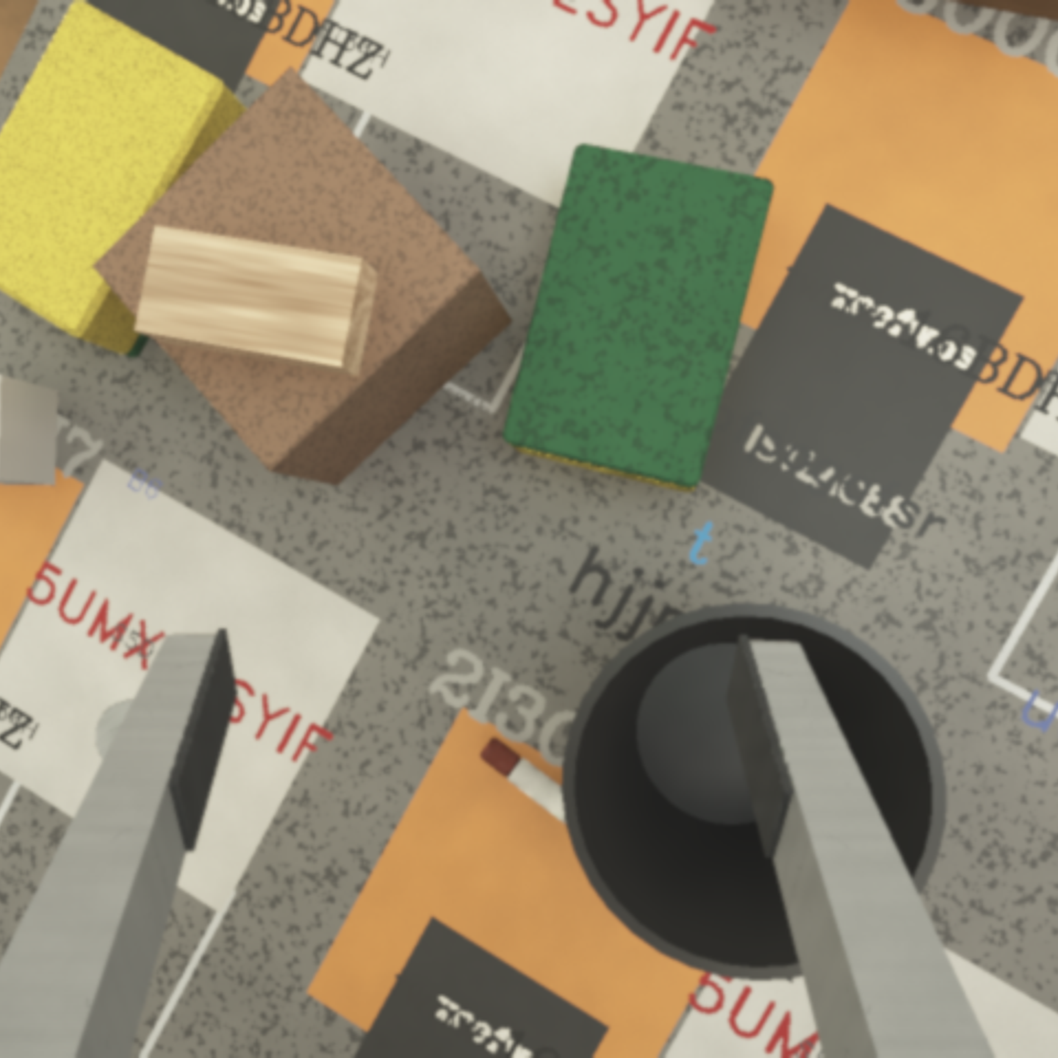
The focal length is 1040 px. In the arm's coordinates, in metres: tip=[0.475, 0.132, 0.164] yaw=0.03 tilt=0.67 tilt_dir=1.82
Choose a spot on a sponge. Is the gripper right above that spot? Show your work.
Sponge: pixel (638, 316)
Where the gripper would land if lowered straight down: (583, 601)
Gap right in the image ~ 0.016 m
Gap up in the image ~ 0.083 m
Image right, in the arm's axes = (cos(yaw), sin(yaw)) = (cos(0.03), sin(0.03)) = (1.000, 0.030)
Image up, in the arm's axes = (-sin(yaw), cos(yaw)) = (-0.030, 1.000)
Move = gap right * image right + gap up * image up = 0.016 * (1.000, 0.030) + 0.083 * (-0.030, 1.000) = (0.014, 0.083) m
Target = tip + move = (0.475, 0.132) + (0.014, 0.083) = (0.489, 0.215) m
Distance to move = sqrt(0.014**2 + 0.083**2) = 0.084 m
Lined up (within 0.02 m)? 0.084 >= 0.02, so no
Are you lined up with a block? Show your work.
Block: pixel (256, 300)
Where the gripper would land if lowered straight down: (583, 601)
Gap right in the image ~ -0.078 m
Gap up in the image ~ 0.078 m
Image right, in the arm's axes = (cos(yaw), sin(yaw)) = (cos(0.03), sin(0.03)) = (1.000, 0.030)
Image up, in the arm's axes = (-sin(yaw), cos(yaw)) = (-0.030, 1.000)
Move = gap right * image right + gap up * image up = -0.078 * (1.000, 0.030) + 0.078 * (-0.030, 1.000) = (-0.080, 0.076) m
Target = tip + move = (0.475, 0.132) + (-0.080, 0.076) = (0.395, 0.208) m
Distance to move = sqrt((-0.080)**2 + 0.076**2) = 0.110 m
Lined up (within 0.02 m)? 0.110 >= 0.02, so no
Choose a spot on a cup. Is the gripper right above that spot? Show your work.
Cup: pixel (691, 794)
Where the gripper would land if lowered straight down: (583, 601)
Gap right in the image ~ 0.033 m
Gap up in the image ~ -0.057 m
Image right, in the arm's axes = (cos(yaw), sin(yaw)) = (cos(0.03), sin(0.03)) = (1.000, 0.030)
Image up, in the arm's axes = (-sin(yaw), cos(yaw)) = (-0.030, 1.000)
Move = gap right * image right + gap up * image up = 0.033 * (1.000, 0.030) + (-0.057) * (-0.030, 1.000) = (0.035, -0.056) m
Target = tip + move = (0.475, 0.132) + (0.035, -0.056) = (0.510, 0.076) m
Distance to move = sqrt(0.035**2 + (-0.056)**2) = 0.066 m
Lined up (within 0.02 m)? 0.066 >= 0.02, so no
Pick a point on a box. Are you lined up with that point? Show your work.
Box: pixel (331, 208)
Where the gripper would land if lowered straight down: (583, 601)
Gap right in the image ~ -0.063 m
Gap up in the image ~ 0.106 m
Image right, in the arm's axes = (cos(yaw), sin(yaw)) = (cos(0.03), sin(0.03)) = (1.000, 0.030)
Image up, in the arm's axes = (-sin(yaw), cos(yaw)) = (-0.030, 1.000)
Move = gap right * image right + gap up * image up = -0.063 * (1.000, 0.030) + 0.106 * (-0.030, 1.000) = (-0.066, 0.104) m
Target = tip + move = (0.475, 0.132) + (-0.066, 0.104) = (0.409, 0.236) m
Distance to move = sqrt((-0.066)**2 + 0.104**2) = 0.123 m
Lined up (within 0.02 m)? 0.123 >= 0.02, so no
